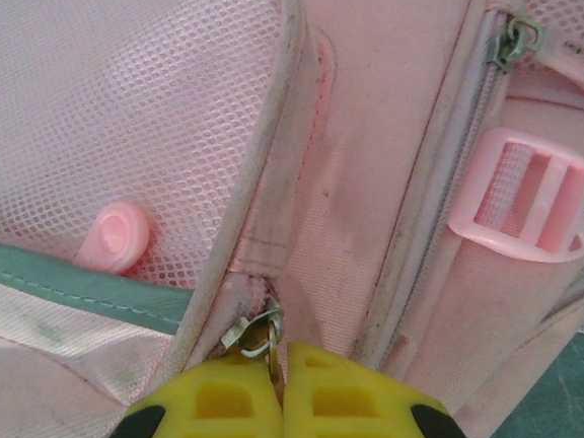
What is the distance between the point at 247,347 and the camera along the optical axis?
3.30 inches

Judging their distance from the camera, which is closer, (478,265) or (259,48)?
(259,48)

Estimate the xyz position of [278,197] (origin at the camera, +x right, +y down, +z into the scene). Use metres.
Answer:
(-0.003, -0.005, 0.091)

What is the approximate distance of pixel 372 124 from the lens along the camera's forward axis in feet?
0.38

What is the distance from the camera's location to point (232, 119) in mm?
90

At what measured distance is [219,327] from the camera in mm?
81

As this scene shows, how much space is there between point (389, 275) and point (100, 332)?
0.08 meters

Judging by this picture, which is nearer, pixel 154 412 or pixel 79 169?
pixel 154 412

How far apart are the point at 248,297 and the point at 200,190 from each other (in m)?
0.03

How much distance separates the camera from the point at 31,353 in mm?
104

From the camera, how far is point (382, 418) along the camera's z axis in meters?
0.06

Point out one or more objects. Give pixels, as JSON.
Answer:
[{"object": "pink plastic buckle", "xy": [531, 209]}]

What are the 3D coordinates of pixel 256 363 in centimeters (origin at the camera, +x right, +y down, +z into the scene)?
(-0.7, 2.9, 7.9)

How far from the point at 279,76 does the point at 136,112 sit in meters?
0.04

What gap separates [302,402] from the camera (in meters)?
0.07

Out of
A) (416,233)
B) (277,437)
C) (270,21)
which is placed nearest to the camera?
(277,437)

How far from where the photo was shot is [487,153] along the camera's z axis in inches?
4.37

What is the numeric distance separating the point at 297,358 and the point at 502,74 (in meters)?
0.10
